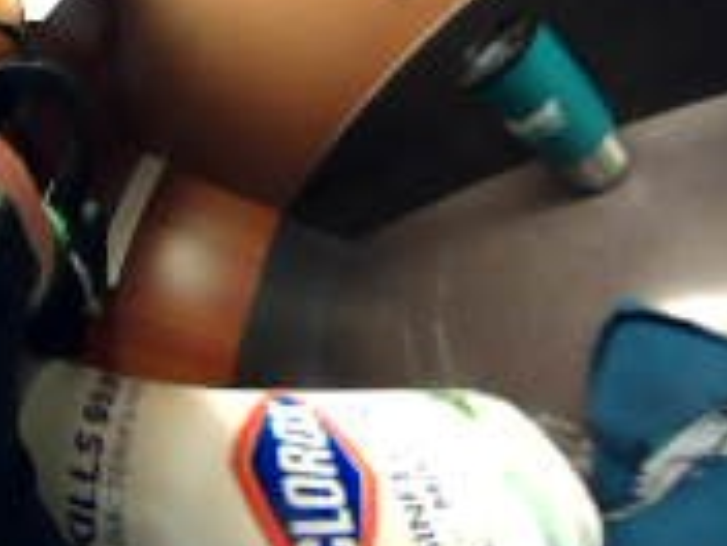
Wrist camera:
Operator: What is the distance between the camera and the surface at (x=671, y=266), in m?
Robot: It's about 0.200 meters away.
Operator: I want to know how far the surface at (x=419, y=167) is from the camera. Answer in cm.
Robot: The depth is 46.6 centimeters.
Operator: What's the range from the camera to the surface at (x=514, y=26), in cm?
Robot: Roughly 21.6 centimeters.
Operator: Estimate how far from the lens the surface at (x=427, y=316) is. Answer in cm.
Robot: Maybe 45.9 centimeters.
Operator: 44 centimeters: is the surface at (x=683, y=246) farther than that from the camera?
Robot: Nope.
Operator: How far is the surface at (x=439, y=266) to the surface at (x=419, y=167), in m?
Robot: It's about 0.146 meters.
